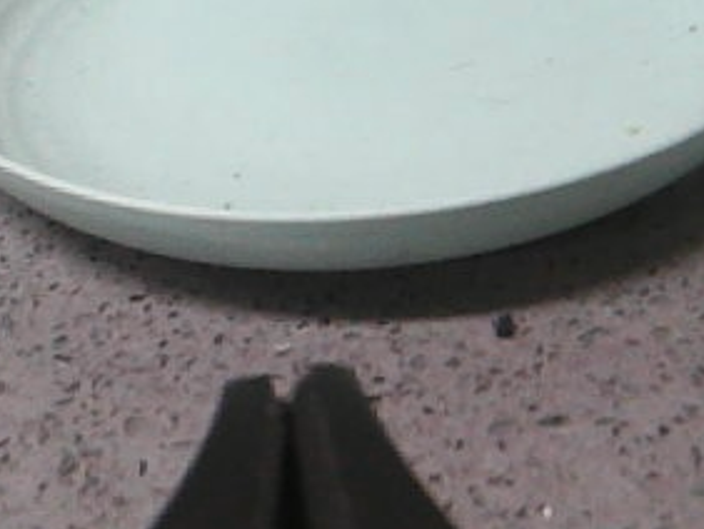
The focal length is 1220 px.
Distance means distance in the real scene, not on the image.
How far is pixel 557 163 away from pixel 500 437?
7.0cm

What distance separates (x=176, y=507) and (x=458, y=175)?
0.529 ft

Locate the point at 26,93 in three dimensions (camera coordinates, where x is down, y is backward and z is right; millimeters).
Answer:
(-39, -277, -75)

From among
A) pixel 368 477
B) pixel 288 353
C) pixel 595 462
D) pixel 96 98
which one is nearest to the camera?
pixel 368 477

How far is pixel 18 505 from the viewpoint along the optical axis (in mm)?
189

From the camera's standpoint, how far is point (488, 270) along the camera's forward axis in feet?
0.739

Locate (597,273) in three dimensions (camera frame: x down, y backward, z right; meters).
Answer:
(0.001, -0.223, 0.044)

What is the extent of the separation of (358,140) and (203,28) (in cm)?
6.5

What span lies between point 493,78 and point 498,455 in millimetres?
106

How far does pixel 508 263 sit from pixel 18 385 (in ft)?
0.293

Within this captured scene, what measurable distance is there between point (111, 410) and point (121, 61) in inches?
4.41

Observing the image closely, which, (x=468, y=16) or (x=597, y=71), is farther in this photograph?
(x=468, y=16)

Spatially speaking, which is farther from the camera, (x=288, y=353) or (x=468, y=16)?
(x=468, y=16)

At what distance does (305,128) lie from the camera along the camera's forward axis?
10.22 inches

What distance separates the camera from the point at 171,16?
304mm

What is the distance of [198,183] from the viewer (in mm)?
247

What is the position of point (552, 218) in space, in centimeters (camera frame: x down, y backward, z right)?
(-0.8, -20.5, 3.3)

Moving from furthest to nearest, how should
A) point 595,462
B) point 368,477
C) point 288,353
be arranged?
point 288,353, point 595,462, point 368,477

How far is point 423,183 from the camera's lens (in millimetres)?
242

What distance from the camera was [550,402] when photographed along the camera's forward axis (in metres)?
0.199

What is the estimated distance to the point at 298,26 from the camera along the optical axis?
0.295m

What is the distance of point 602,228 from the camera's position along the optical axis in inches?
9.14

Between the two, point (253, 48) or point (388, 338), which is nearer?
point (388, 338)
